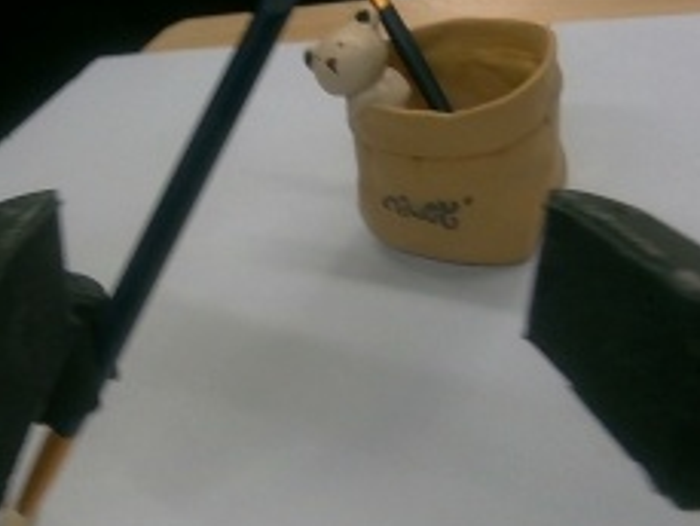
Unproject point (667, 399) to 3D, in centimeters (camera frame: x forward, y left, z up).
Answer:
(8.0, -3.5, -1.5)

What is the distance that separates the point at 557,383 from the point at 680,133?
141mm

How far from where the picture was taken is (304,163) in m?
0.372

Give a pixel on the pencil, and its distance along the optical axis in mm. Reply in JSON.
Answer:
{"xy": [184, 188], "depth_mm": 111}

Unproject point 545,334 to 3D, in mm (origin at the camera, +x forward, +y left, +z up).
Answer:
(100, -27, -10)

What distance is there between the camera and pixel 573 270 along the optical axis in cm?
9.3

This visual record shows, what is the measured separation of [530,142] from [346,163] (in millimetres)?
135

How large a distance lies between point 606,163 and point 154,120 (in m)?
0.301

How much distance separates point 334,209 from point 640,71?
0.542ft

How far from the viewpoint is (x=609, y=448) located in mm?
216

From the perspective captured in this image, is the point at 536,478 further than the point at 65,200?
No

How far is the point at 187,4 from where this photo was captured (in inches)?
56.07

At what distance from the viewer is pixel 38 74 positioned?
4.106 feet

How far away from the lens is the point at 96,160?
0.445 metres

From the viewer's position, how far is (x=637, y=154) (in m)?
0.306

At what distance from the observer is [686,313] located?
7.6 cm

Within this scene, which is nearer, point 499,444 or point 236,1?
point 499,444

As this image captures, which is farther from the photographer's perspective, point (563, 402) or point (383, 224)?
point (383, 224)
